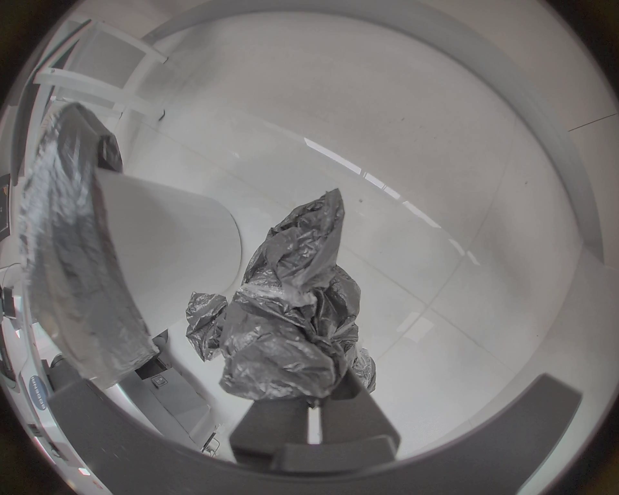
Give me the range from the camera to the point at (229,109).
Approximately 24.0 centimeters.

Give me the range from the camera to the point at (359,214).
Approximately 22.8 centimeters.

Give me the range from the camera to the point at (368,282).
Approximately 23.9 centimeters.

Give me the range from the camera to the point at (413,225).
Approximately 21.5 centimeters.

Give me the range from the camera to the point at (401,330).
Approximately 23.7 centimeters.

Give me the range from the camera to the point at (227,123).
Approximately 24.5 centimeters.

